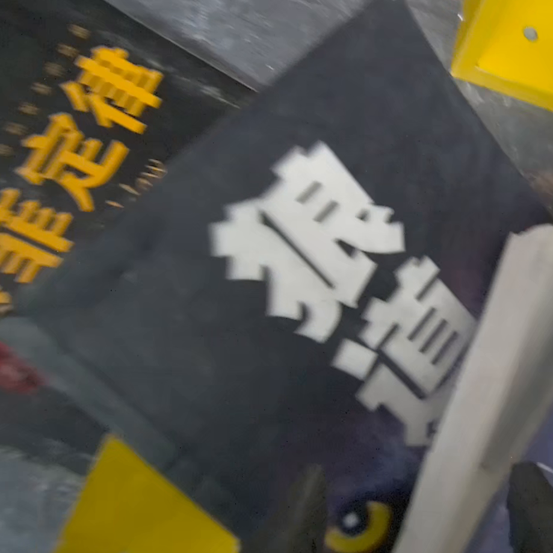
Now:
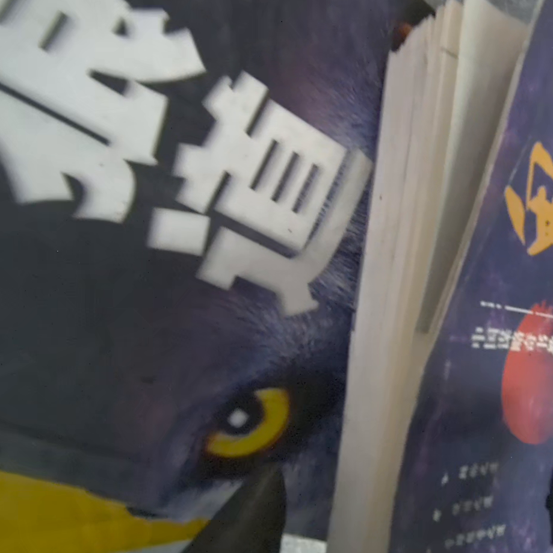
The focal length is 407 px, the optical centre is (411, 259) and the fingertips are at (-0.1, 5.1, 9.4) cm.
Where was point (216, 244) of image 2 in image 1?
[375, 375]
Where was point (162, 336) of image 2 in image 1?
[319, 435]
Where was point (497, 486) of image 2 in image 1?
out of view
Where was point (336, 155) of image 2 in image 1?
[470, 327]
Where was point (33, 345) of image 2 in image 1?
[241, 417]
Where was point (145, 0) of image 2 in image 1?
[381, 200]
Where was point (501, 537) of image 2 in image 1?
out of view
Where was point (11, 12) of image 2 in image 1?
[309, 197]
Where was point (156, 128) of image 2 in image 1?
[362, 283]
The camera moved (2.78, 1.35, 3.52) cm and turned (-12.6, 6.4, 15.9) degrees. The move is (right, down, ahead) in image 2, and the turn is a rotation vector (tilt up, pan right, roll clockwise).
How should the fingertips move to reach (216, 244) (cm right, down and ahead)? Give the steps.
Match in image 1: (375, 375)
Lens distortion: small
Without the rotation = (375, 375) rotated by (12.6, -6.4, -15.9) degrees = (352, 296)
Shift in x = 352 − 216 = 136 px
Pixels from centre = 352 − 411 = -59 px
Depth = (focal length × move right − pixels from centre × move ahead) / shift = (407 × 2.78 − (-59) × 3.52) / 136 = (1131.46 − (-207.68)) / 136 = 1339.14 / 136 = 9.8 cm
Right of the camera = (x − centre x) × depth / focal length = (216 − 411) × 9.8 / 407 = -4.7 cm
Down from the camera = (y − centre y) × depth / focal length = (244 − 259) × 9.8 / 407 = -0.4 cm
Offset = (right, down, depth) − fingertips = (-4.7, -0.4, 9.8) − (-0.1, 5.1, 9.4) = (-4.6, -5.5, 0.4) cm
If I closed now, would that point be between the fingertips? no
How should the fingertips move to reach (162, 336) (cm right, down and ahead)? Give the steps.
Match in image 1: (319, 435)
Lens distortion: small
Without the rotation = (319, 435) rotated by (12.6, -6.4, -15.9) degrees = (317, 364)
Shift in x = 317 − 162 = 155 px
Pixels from centre = 317 − 411 = -94 px
Depth = (focal length × move right − pixels from centre × move ahead) / shift = (407 × 2.78 − (-94) × 3.52) / 155 = (1131.46 − (-330.88)) / 155 = 1462.34 / 155 = 9.4 cm
Right of the camera = (x − centre x) × depth / focal length = (162 − 411) × 9.4 / 407 = -5.8 cm
Down from the camera = (y − centre y) × depth / focal length = (336 − 259) × 9.4 / 407 = 1.8 cm
Offset = (right, down, depth) − fingertips = (-5.8, 1.8, 9.4) − (-0.1, 5.1, 9.4) = (-5.7, -3.3, 0.0) cm
If I closed now, would that point be between the fingertips? no
